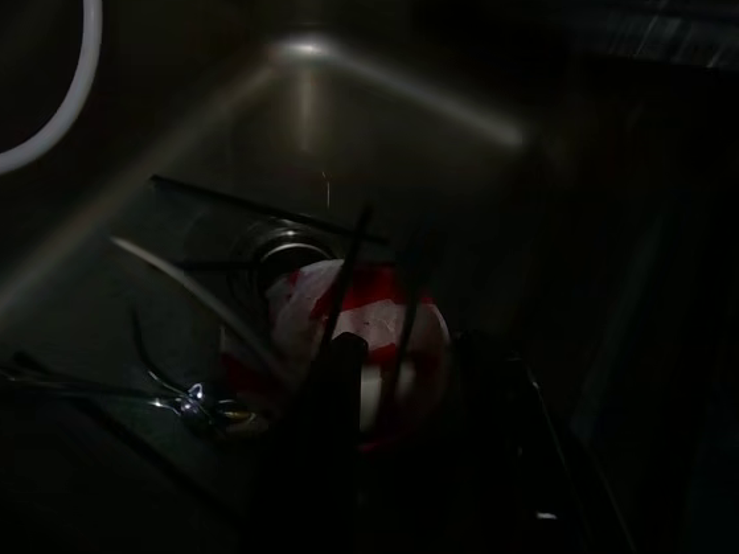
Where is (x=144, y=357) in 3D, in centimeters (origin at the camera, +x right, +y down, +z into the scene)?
(-14.2, 5.1, 33.3)

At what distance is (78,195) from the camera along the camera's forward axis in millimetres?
380

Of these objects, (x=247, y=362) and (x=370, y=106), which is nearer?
(x=247, y=362)

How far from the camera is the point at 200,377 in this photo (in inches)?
12.90

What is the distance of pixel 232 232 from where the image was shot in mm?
395

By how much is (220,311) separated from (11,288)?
0.14m

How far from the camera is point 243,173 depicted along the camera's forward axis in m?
0.42

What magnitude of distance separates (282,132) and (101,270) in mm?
184

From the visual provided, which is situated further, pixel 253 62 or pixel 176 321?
pixel 253 62

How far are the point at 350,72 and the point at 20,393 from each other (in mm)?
365

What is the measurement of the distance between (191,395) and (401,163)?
0.25m

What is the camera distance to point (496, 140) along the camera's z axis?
0.46m

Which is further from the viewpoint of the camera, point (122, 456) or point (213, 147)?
point (213, 147)

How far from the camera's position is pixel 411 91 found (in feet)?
1.58

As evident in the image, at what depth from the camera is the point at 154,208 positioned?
40.0 cm

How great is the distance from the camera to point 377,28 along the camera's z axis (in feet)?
1.53

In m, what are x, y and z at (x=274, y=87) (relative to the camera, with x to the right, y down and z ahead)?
(-0.085, -0.169, 0.473)

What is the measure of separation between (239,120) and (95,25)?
168 millimetres

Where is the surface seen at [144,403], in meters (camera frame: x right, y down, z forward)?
(-0.135, 0.076, 0.317)

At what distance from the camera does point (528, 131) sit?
453 millimetres

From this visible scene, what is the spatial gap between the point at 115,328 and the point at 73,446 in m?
0.08
